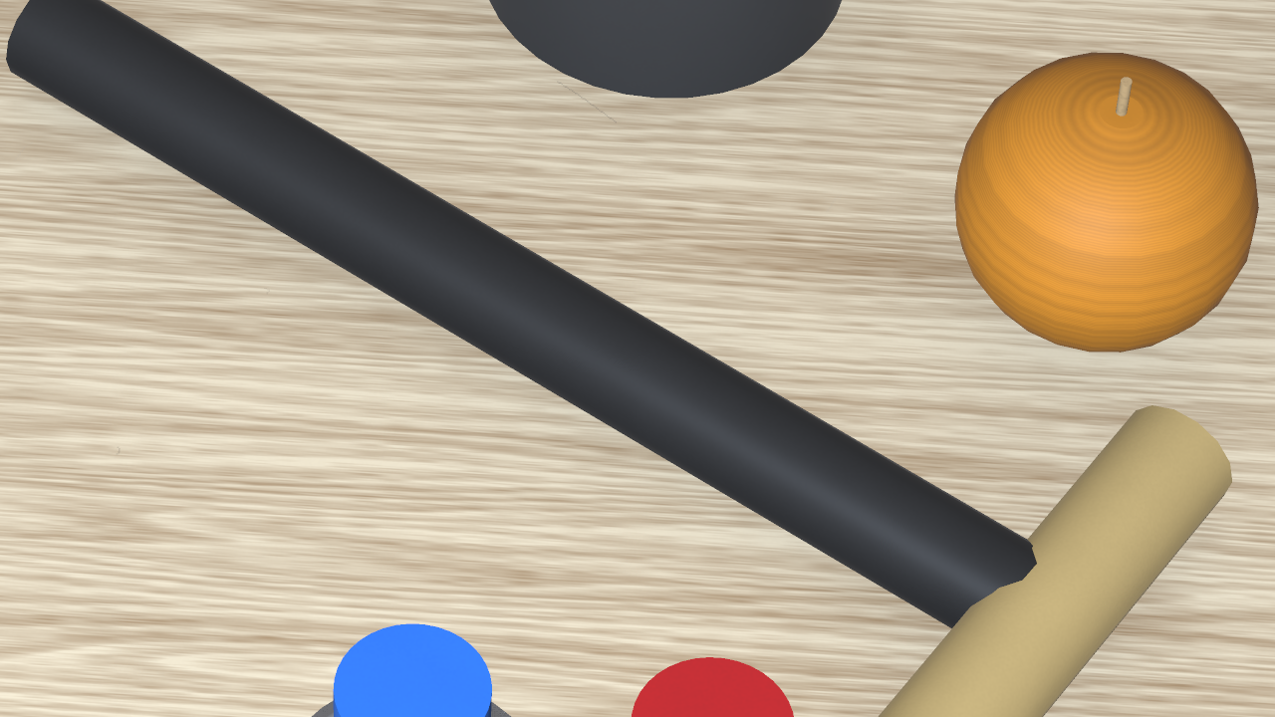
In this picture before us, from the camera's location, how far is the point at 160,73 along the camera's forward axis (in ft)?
4.100

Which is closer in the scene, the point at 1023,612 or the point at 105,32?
the point at 1023,612

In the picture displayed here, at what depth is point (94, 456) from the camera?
1.214m

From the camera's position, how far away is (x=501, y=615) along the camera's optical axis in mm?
1192

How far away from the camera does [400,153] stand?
1271 mm

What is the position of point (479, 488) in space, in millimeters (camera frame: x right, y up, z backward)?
(-35, -29, -1213)

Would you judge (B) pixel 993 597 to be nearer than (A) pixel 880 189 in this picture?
Yes

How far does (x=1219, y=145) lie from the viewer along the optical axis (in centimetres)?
120.9

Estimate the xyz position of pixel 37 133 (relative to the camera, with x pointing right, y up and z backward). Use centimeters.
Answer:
(-13.8, 5.2, -127.0)

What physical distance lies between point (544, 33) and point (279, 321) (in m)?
0.099

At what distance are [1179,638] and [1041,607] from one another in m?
0.044

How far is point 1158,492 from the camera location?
118.8cm

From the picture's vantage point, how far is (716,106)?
128.4 centimetres

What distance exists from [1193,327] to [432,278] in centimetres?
17.4

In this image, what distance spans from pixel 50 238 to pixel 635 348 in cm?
14.2

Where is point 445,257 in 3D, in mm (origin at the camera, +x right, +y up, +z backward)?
(-43, 22, -1221)

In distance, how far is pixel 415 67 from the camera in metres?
1.287

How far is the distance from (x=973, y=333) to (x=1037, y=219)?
0.168 feet

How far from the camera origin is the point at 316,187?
1233 mm

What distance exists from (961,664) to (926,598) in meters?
0.029
